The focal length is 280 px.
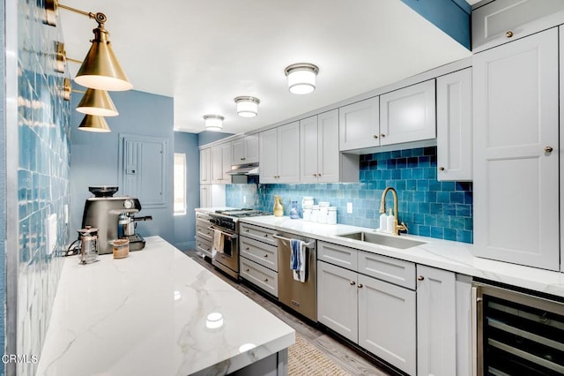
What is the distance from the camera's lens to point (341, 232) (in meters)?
2.78

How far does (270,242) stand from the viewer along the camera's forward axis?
329 cm

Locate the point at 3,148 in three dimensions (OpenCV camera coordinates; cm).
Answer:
(-47, -7, 47)

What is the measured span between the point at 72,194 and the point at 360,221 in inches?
106

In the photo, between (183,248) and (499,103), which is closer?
(499,103)

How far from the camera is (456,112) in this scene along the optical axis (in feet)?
6.54

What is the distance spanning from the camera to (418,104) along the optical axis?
2234 millimetres

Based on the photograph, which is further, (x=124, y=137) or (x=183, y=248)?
(x=183, y=248)

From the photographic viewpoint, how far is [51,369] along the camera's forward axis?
0.72 metres

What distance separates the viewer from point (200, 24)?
1.53 meters

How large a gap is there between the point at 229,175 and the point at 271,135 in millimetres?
1364

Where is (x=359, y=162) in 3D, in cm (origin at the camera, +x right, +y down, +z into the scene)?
(87, -28, 312)

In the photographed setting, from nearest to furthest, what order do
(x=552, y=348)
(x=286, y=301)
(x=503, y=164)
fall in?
(x=552, y=348), (x=503, y=164), (x=286, y=301)

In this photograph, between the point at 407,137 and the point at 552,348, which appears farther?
the point at 407,137

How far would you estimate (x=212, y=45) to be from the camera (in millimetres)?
1768

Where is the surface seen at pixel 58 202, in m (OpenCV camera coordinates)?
(-1.07, 0.07, 1.32)

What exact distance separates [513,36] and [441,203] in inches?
50.0

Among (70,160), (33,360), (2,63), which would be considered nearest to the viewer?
(2,63)

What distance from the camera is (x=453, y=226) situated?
7.55ft

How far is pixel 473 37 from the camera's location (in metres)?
1.83

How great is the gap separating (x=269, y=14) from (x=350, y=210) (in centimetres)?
227

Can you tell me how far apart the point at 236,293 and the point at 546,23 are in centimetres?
218

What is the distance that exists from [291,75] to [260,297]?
2.67 metres
